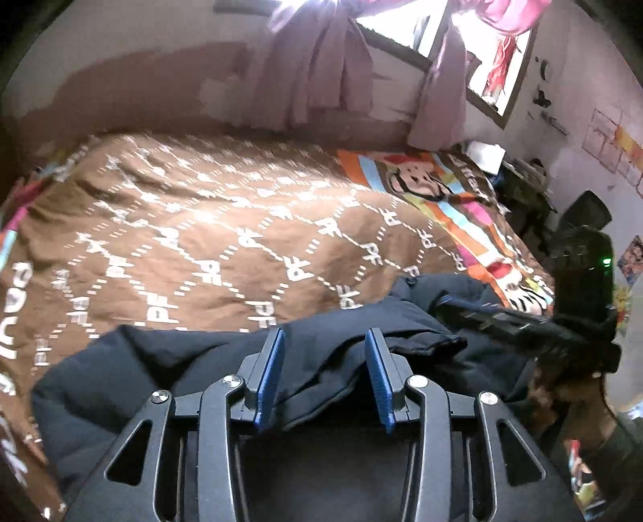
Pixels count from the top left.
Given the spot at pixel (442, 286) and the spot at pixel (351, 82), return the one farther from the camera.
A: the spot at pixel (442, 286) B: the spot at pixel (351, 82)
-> B: the spot at pixel (351, 82)
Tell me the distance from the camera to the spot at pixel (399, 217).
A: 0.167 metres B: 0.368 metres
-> B: 0.368 metres
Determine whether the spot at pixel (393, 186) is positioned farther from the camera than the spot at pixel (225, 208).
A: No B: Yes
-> B: Yes
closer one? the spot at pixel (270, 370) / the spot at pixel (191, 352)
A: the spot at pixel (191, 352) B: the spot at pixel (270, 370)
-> B: the spot at pixel (270, 370)
